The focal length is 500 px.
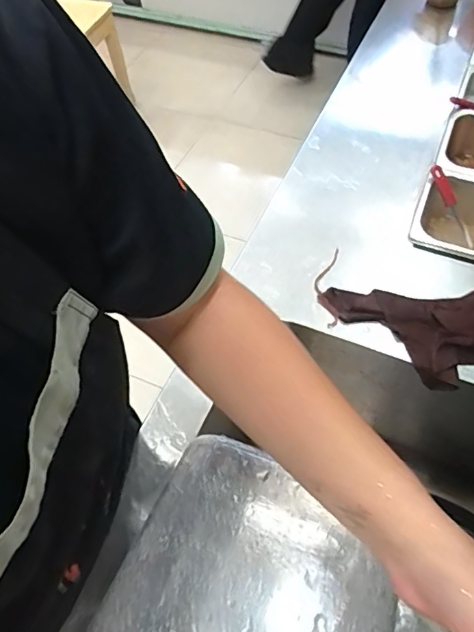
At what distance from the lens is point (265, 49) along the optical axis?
2.51 metres

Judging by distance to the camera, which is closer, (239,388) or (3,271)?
(3,271)

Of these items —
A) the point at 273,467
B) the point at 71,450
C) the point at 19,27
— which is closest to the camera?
the point at 19,27

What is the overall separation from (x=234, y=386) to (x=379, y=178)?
0.51 meters

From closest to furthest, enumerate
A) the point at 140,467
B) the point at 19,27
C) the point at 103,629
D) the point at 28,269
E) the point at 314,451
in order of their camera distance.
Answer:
the point at 19,27 → the point at 28,269 → the point at 314,451 → the point at 103,629 → the point at 140,467

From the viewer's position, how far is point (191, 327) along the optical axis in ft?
1.22

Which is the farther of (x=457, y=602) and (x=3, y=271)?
(x=457, y=602)

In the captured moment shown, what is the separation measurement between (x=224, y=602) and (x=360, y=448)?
6.09 inches

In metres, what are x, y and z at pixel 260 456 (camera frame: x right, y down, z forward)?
(0.021, 0.119, 0.438)

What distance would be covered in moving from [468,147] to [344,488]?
2.533 ft

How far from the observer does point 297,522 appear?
0.40 m

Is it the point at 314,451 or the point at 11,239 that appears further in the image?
the point at 314,451

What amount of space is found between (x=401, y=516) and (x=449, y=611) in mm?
49

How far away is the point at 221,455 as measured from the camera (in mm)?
435

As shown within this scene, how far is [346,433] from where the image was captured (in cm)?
32.5

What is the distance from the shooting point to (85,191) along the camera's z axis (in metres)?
0.23

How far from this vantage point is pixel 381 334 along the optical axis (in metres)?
0.62

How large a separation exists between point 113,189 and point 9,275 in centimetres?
6.8

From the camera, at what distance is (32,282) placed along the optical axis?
0.730 ft

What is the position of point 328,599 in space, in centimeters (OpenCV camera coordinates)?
(6.6, 19.9, 36.8)

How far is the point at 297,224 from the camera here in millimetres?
803

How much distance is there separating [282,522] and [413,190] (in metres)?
0.52

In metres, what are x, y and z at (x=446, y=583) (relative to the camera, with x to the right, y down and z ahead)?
(0.112, 0.141, 0.275)
